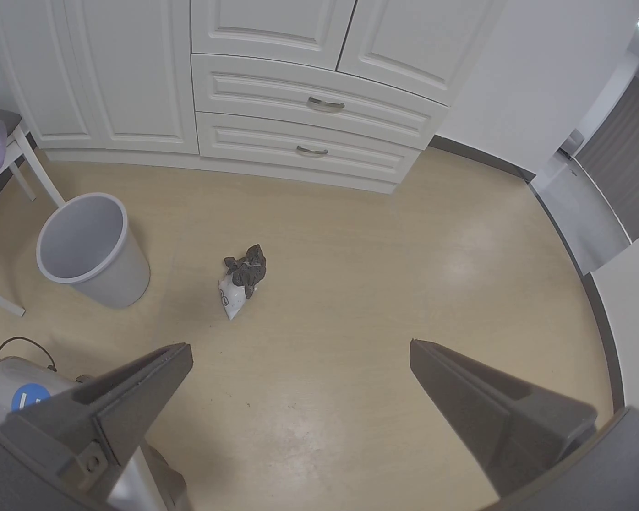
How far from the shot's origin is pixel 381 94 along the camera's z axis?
0.60 metres

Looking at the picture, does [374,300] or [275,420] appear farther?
[374,300]

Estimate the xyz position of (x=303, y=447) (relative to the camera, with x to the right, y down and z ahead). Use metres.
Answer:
(-0.028, 0.467, 0.491)

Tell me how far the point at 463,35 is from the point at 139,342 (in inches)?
47.11

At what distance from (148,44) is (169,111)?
221 millimetres

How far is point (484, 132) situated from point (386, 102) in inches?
47.75

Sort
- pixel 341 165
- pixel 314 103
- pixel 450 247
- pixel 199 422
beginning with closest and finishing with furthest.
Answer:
pixel 199 422 → pixel 314 103 → pixel 341 165 → pixel 450 247

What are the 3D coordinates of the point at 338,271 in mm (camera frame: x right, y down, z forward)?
(61, 52, 760)

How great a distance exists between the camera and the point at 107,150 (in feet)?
2.13

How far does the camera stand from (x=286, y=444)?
48.5 cm

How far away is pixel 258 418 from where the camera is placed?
499 mm

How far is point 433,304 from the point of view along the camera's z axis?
79.5 centimetres

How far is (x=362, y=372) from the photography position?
2.039 feet

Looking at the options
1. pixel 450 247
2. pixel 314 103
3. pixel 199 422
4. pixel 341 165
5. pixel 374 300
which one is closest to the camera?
pixel 199 422

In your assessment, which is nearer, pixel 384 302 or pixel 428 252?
pixel 384 302

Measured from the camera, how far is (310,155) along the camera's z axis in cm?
79.4

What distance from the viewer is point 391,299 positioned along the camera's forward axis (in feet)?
2.50

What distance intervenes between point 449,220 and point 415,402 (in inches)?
31.82

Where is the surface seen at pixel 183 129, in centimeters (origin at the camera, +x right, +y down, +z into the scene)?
(-44.8, -41.4, 63.9)

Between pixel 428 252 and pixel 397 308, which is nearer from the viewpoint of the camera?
pixel 397 308

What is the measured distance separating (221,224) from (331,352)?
20.31 inches

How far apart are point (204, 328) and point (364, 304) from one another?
0.47 meters

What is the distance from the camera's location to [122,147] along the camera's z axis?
0.65m
